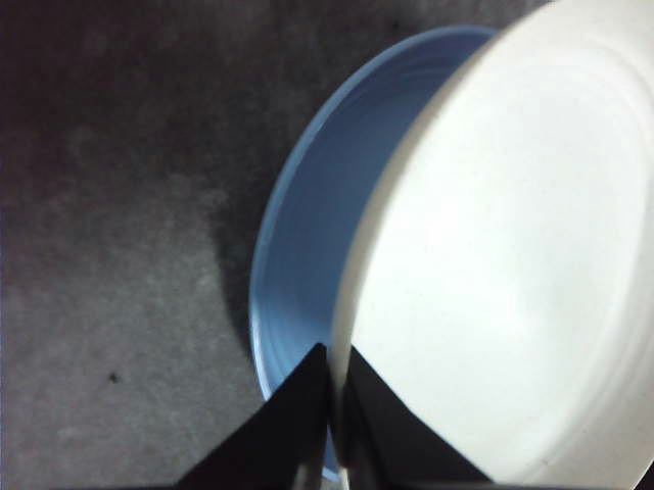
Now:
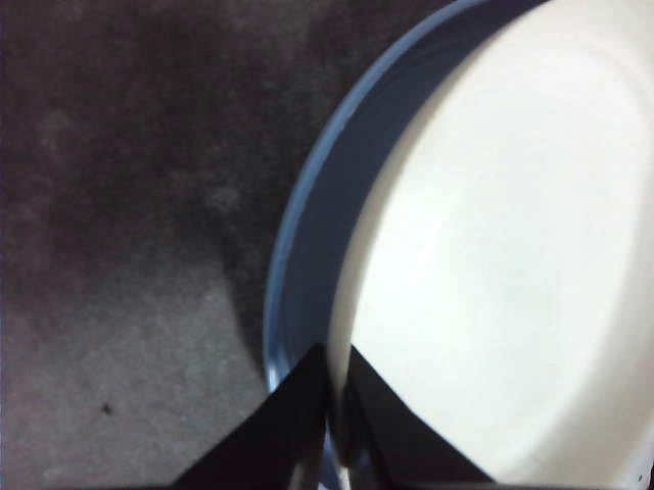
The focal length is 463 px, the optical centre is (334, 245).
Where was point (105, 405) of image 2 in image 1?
[113, 374]
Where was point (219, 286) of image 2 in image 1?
[210, 273]
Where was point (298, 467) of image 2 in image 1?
on the gripper
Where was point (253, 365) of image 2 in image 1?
[240, 344]
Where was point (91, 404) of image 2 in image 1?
[101, 373]
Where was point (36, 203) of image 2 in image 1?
[62, 199]
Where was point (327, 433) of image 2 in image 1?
on the gripper
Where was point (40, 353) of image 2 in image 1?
[60, 326]
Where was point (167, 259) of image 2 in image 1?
[167, 249]
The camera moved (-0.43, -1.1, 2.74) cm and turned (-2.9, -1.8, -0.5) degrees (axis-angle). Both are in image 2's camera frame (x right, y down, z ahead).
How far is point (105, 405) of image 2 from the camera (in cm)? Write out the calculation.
Same point in image 1: (113, 374)
Lens distortion: small
Corrected for the turn = (113, 374) rotated by (2.9, 1.8, 0.5) degrees = (132, 346)
Disparity in y = 346 - 405 = -59 px
Pixels from centre = 346 - 245 = 101 px
Depth = (focal length · move down - pixels from centre · move ahead) / disparity = (463 · (-1.1) - 101 · 2.74) / (-59) = (-509.3 - 276.74) / (-59) = -786.04 / (-59) = 13.3 cm
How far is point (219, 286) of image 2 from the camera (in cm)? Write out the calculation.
Same point in image 1: (210, 273)
Lens distortion: small
Corrected for the turn = (210, 273) rotated by (2.9, 1.8, 0.5) degrees = (226, 248)
Disparity in y = 248 - 286 = -38 px
Pixels from centre = 248 - 245 = 3 px
Depth = (focal length · move down - pixels from centre · move ahead) / disparity = (463 · (-1.1) - 3 · 2.74) / (-38) = (-509.3 - 8.22) / (-38) = -517.52 / (-38) = 13.6 cm
